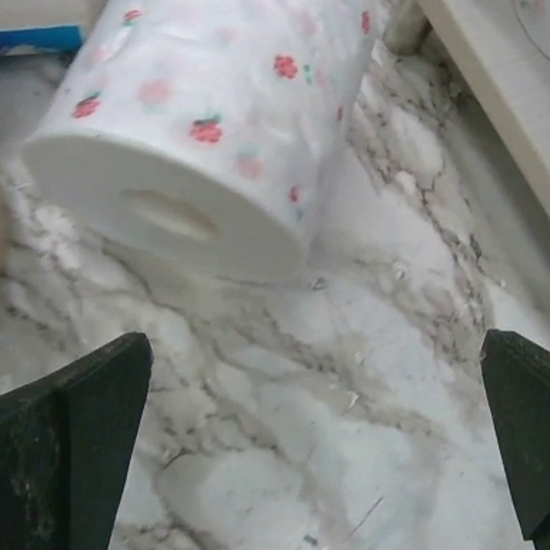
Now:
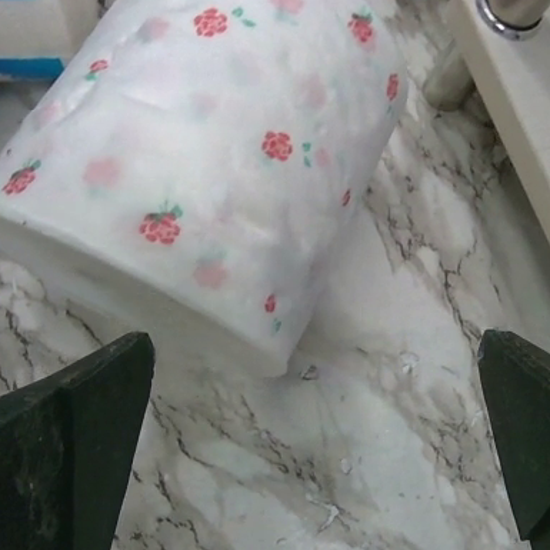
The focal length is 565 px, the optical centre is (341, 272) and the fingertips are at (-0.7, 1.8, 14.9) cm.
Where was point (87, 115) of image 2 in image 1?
[133, 50]
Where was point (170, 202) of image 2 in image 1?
[211, 111]
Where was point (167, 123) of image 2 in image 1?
[199, 51]
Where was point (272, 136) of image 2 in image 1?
[280, 59]
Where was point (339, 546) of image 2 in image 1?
[362, 423]
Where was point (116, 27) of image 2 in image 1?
out of view
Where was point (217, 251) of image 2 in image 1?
[252, 148]
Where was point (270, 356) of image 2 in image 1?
[296, 244]
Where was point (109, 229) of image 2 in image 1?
[167, 134]
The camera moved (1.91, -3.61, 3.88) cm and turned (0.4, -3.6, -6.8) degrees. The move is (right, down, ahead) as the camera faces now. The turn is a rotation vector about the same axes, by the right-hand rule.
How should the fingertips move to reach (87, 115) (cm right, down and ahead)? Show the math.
Match in image 1: (133, 50)
Lens distortion: small
Corrected for the turn = (133, 50) rotated by (-0.4, 3.6, 6.8) degrees = (200, 38)
Disparity in x = 200 - 87 = 113 px
Pixels from centre = 200 - 341 = -141 px
Depth = (focal length · move right - pixels from centre · move ahead) / disparity = (565 · 1.91 - (-141) · 3.88) / 113 = (1079.15 - (-547.08)) / 113 = 1626.23 / 113 = 14.4 cm
Right of the camera = (x - centre x) · depth / focal length = (87 - 341) · 14.4 / 565 = -6.5 cm
Down from the camera = (y - centre y) · depth / focal length = (115 - 272) · 14.4 / 565 = -4.0 cm
Offset = (right, down, depth) - fingertips = (-6.5, -4.0, 14.4) - (-0.7, 1.8, 14.9) = (-5.8, -5.8, -0.5) cm
Would the fingertips close on that exact spot? no
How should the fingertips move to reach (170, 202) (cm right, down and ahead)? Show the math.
Match in image 1: (211, 111)
Lens distortion: small
Corrected for the turn = (211, 111) rotated by (-0.4, 3.6, 6.8) degrees = (267, 105)
Disparity in x = 267 - 170 = 97 px
Pixels from centre = 267 - 341 = -74 px
Depth = (focal length · move right - pixels from centre · move ahead) / disparity = (565 · 1.91 - (-74) · 3.88) / 97 = (1079.15 - (-287.12)) / 97 = 1366.27 / 97 = 14.1 cm
Right of the camera = (x - centre x) · depth / focal length = (170 - 341) · 14.1 / 565 = -4.3 cm
Down from the camera = (y - centre y) · depth / focal length = (202 - 272) · 14.1 / 565 = -1.7 cm
Offset = (right, down, depth) - fingertips = (-4.3, -1.7, 14.1) - (-0.7, 1.8, 14.9) = (-3.6, -3.5, -0.8) cm
Would the fingertips close on that exact spot? no
